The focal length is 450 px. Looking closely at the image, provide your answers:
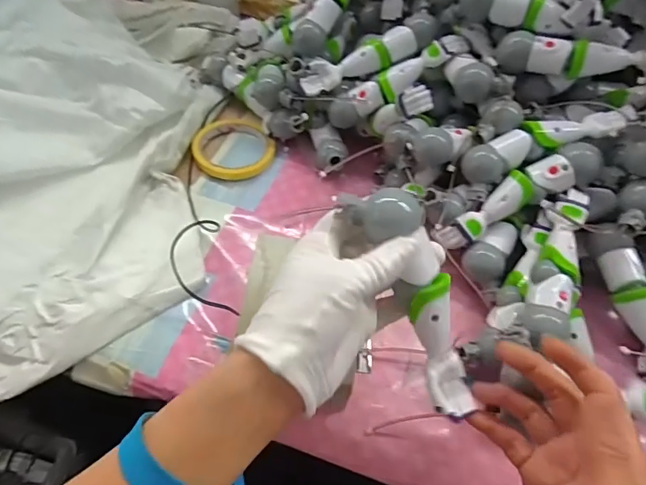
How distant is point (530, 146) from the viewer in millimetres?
412

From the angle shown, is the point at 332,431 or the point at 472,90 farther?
the point at 472,90

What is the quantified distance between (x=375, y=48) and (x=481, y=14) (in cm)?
10.2

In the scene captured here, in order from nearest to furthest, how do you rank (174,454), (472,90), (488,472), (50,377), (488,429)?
(174,454) → (488,429) → (488,472) → (50,377) → (472,90)

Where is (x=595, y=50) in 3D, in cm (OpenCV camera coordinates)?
(23.5, -16.6, 40.2)

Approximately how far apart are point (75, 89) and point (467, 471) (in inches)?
22.45

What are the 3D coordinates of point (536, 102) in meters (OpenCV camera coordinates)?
(0.202, -0.132, 0.437)

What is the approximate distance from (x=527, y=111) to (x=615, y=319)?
0.210m

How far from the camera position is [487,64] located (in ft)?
1.446

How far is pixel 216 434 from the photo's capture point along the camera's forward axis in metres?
0.229

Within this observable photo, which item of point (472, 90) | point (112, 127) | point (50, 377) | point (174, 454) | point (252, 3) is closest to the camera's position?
point (174, 454)

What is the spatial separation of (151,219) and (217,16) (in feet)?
1.196

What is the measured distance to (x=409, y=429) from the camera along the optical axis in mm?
354

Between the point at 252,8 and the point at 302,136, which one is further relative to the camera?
the point at 252,8

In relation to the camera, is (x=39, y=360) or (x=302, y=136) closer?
(x=39, y=360)

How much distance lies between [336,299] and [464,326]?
0.241 m

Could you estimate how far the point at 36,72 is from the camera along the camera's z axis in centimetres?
53.0

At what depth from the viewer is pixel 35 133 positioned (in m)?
0.499

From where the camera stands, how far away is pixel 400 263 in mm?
259

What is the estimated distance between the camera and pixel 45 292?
407 millimetres

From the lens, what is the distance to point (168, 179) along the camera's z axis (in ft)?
1.559

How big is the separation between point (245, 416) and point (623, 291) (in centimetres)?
34.7

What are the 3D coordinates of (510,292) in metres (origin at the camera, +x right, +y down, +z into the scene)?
(0.158, 0.043, 0.388)
